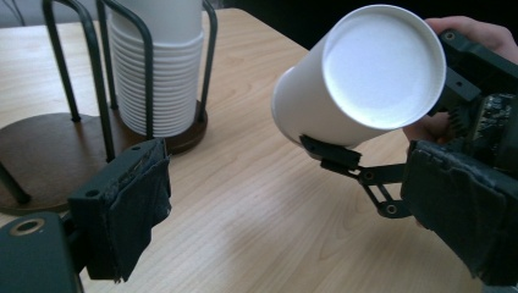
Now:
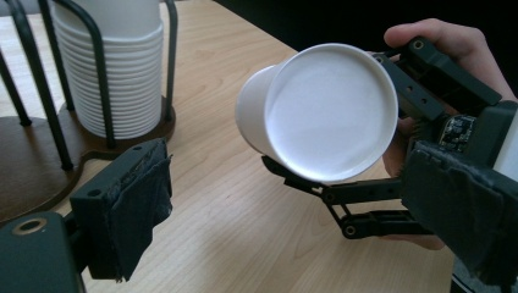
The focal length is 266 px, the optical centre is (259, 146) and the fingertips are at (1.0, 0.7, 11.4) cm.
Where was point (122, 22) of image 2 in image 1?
[170, 29]
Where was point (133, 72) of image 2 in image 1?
[176, 75]
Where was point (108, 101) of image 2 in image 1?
[151, 101]
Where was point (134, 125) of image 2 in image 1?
[172, 124]
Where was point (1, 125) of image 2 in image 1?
[55, 120]
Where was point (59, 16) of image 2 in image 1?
[115, 23]
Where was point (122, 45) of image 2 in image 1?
[168, 50]
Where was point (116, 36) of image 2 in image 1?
[164, 41]
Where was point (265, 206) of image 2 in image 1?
[292, 208]
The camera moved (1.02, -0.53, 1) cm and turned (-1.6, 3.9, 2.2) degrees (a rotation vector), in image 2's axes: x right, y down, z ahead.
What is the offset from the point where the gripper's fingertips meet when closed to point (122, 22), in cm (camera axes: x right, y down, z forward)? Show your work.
In image 1: (170, 29)
Lens distortion: small
Without the rotation = (170, 29) rotated by (1.6, -3.9, -2.2) degrees = (143, 21)
Shift in x = 143 − 122 = 21 px
Pixels from centre = 143 − 259 = -116 px
Depth = (focal length × move right − pixels from centre × move ahead) ÷ shift = (266 × 1.02 − (-116) × 1) ÷ 21 = (271.32 − (-116)) ÷ 21 = 387.32 ÷ 21 = 18.4 cm
Right of the camera = (x − centre x) × depth ÷ focal length = (122 − 259) × 18.4 ÷ 266 = -9.5 cm
Down from the camera = (y − centre y) × depth ÷ focal length = (22 − 146) × 18.4 ÷ 266 = -8.6 cm
Offset = (right, down, depth) − fingertips = (-9.5, -8.6, 18.4) − (1.0, 0.7, 11.4) = (-10.5, -9.3, 7.0) cm
Between the fingers? no
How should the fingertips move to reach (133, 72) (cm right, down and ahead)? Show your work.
In image 1: (176, 75)
Lens distortion: small
Without the rotation = (176, 75) rotated by (1.6, -3.9, -2.2) degrees = (152, 69)
Shift in x = 152 − 133 = 19 px
Pixels from centre = 152 − 259 = -107 px
Depth = (focal length × move right − pixels from centre × move ahead) ÷ shift = (266 × 1.02 − (-107) × 1) ÷ 19 = (271.32 − (-107)) ÷ 19 = 378.32 ÷ 19 = 19.9 cm
Right of the camera = (x − centre x) × depth ÷ focal length = (133 − 259) × 19.9 ÷ 266 = -9.4 cm
Down from the camera = (y − centre y) × depth ÷ focal length = (72 − 146) × 19.9 ÷ 266 = -5.5 cm
Offset = (right, down, depth) − fingertips = (-9.4, -5.5, 19.9) − (1.0, 0.7, 11.4) = (-10.4, -6.2, 8.5) cm
Between the fingers? no
